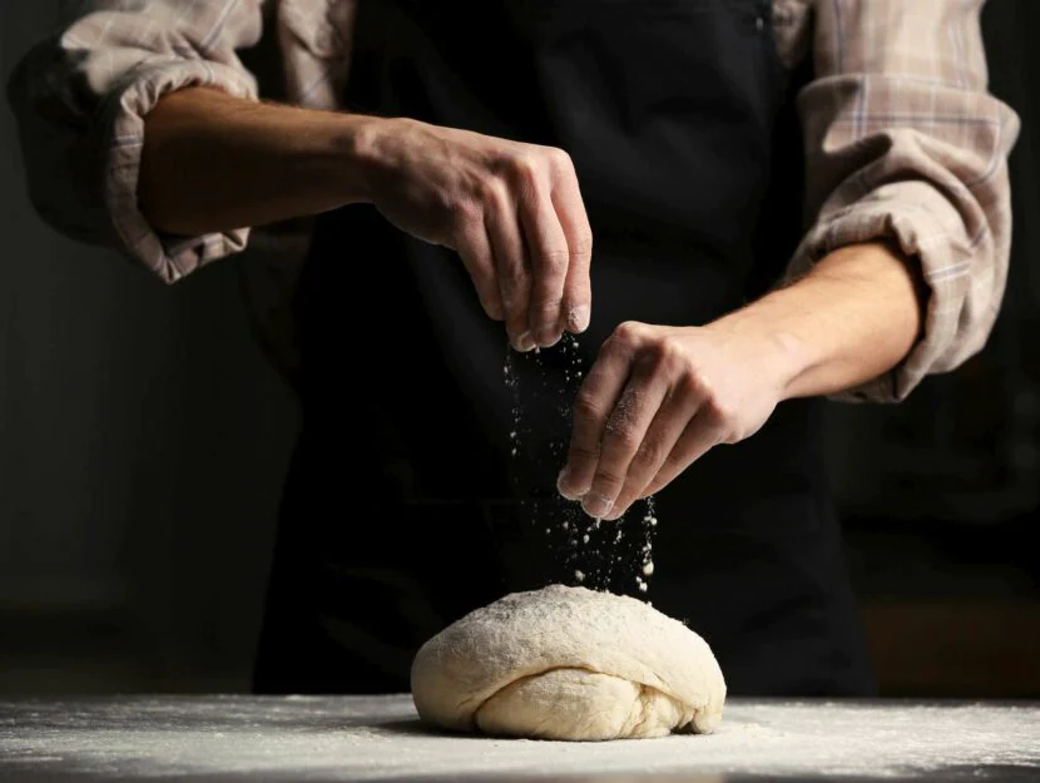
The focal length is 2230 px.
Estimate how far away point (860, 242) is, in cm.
151.5
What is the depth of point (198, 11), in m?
1.567
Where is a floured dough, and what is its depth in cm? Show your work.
Position in the image: (569, 670)
Edges: (414, 665), (719, 673)
Size in the image = √((719 − 414)² + (673 − 665)²) = 305 px
Real size ≈ 17.5 cm
Distance = focal length × real size / size in the image = 2230 × 17.5 / 305 = 128.0 cm
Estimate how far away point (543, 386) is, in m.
1.567
